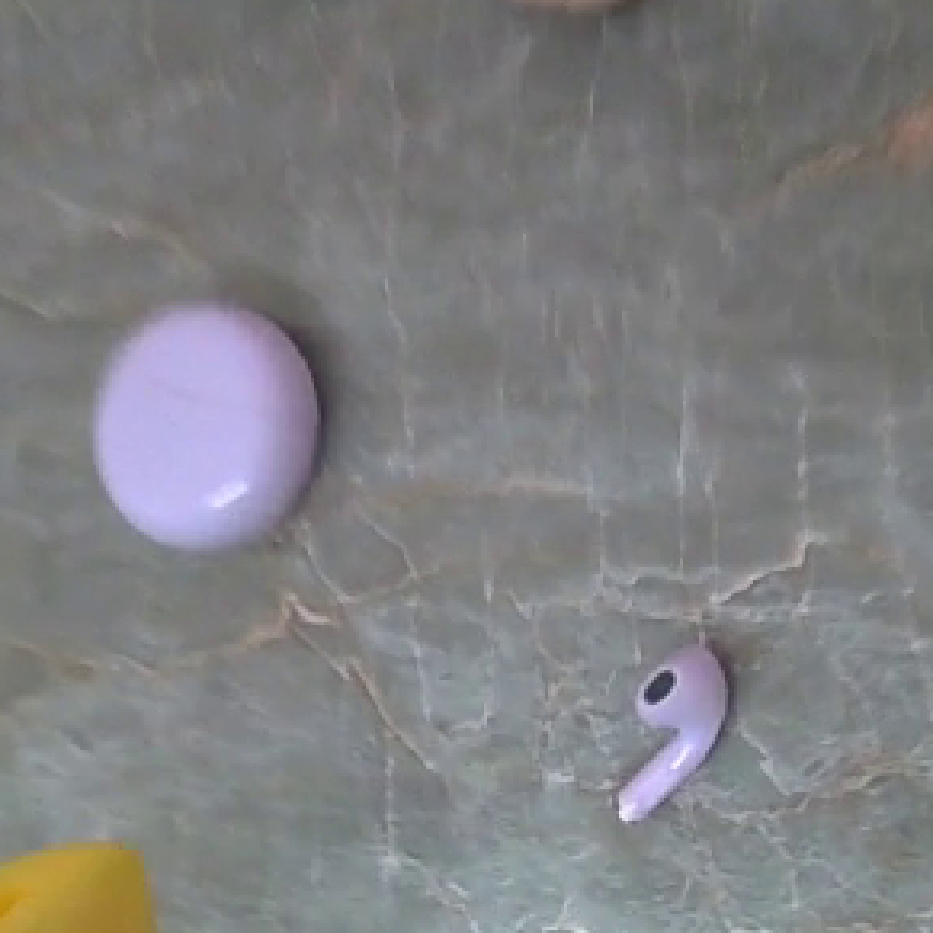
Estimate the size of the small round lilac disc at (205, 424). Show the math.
Physical size ≈ 4.8 cm
Edge pixels: (205, 306), (205, 549)
Apparent size = 549 − 306 = 243 px
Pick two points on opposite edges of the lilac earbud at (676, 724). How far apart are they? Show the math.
Physical size ≈ 2.7 cm
Edge pixels: (663, 799), (692, 644)
Apparent size = √((692 − 663)² + (799 − 644)²) = 158 px
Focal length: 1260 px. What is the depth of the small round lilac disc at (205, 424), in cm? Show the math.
Distance from the camera = focal length × physical size ÷ apparent size = 1260 × 4.8 ÷ 243 = 24.9 cm
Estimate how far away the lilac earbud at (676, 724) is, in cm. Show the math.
Distance from the camera = focal length × physical size ÷ apparent size = 1260 × 2.7 ÷ 158 = 21.5 cm
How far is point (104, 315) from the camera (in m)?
0.284
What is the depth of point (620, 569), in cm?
22.3
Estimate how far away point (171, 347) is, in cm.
24.9
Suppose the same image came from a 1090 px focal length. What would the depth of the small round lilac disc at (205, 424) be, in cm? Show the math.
Distance from the camera = focal length × physical size ÷ apparent size = 1090 × 4.8 ÷ 243 = 21.5 cm
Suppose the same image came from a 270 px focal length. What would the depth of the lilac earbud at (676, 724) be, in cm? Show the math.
Distance from the camera = focal length × physical size ÷ apparent size = 270 × 2.7 ÷ 158 = 4.6 cm
